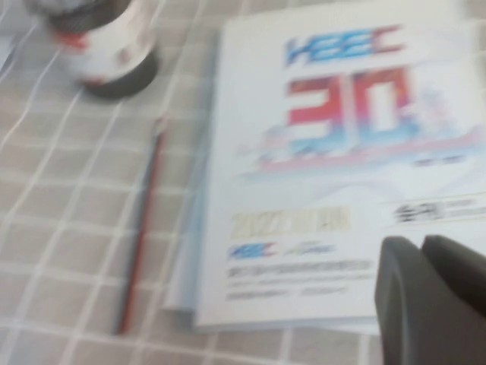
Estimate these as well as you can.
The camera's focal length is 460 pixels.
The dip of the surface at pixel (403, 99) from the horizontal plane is 1 deg.
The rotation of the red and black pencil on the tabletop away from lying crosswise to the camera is 87 deg.
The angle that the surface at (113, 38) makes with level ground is 89 deg.
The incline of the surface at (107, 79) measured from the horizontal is 86 deg.
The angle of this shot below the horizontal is 56 deg.
